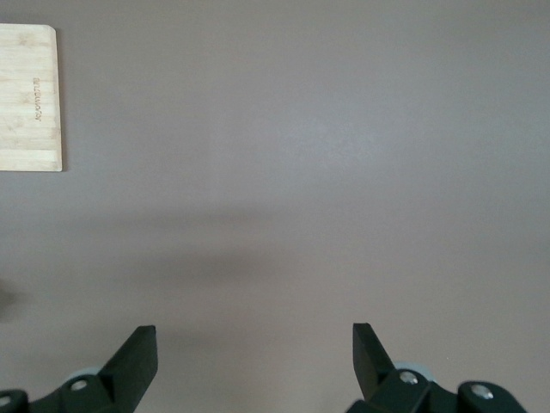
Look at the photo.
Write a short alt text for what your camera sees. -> A pale wooden board lies at the left edge of a plain grey surface, with two black gripper fingers at the bottom.
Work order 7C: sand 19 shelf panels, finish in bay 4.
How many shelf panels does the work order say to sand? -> The work order says to sand 19 shelf panels.
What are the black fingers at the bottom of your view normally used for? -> Gripping and picking up objects
Are the camera and the board at (30, 95) more than 40 centimeters apart? Reply YES or NO. -> YES
distance from camera to the spot at pixel (179, 397)? -> 62.7 centimeters
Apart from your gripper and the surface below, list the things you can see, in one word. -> Board
